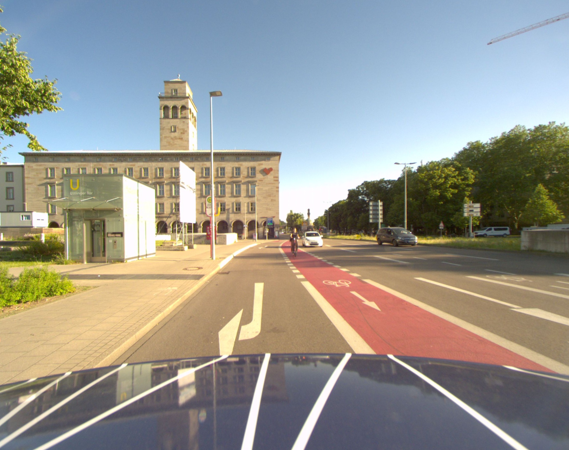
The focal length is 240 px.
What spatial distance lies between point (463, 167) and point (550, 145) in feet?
63.7

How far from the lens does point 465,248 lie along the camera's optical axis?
54.7 feet

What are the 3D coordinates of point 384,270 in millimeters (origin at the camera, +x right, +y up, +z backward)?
(3915, -1829, -9726)

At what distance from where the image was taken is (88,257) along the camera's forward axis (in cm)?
1090

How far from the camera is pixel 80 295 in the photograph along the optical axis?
584cm

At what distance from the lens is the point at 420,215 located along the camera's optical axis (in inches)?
2386

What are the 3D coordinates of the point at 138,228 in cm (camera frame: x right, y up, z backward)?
(-783, -21, -1223)

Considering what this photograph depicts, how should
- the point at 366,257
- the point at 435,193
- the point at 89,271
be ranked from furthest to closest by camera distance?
the point at 435,193
the point at 366,257
the point at 89,271

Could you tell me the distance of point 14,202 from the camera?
53984 millimetres

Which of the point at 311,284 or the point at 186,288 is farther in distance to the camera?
the point at 311,284

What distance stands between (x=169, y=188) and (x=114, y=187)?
47793 mm

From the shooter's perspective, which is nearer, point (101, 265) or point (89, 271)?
point (89, 271)

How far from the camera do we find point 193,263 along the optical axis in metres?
11.6

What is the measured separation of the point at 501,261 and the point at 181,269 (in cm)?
1417

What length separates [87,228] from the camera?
10875 millimetres

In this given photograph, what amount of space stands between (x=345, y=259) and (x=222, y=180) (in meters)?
47.0

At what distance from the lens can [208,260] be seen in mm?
12753

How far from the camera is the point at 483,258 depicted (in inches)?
490

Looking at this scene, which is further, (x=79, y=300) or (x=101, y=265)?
(x=101, y=265)

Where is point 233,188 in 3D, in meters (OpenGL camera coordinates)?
(-12.13, 8.45, -55.47)

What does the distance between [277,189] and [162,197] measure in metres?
26.8

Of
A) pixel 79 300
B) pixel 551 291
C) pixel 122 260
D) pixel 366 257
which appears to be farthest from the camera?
pixel 366 257

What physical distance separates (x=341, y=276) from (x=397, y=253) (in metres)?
8.92
